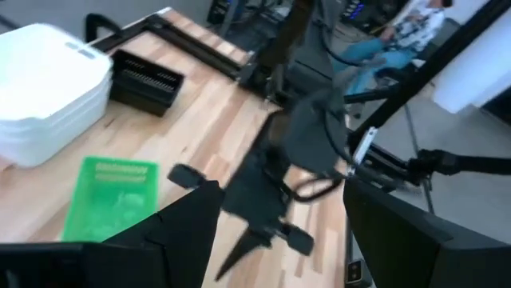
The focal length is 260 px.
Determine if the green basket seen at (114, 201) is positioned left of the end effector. Yes.
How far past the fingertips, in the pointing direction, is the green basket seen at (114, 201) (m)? 0.277 metres.
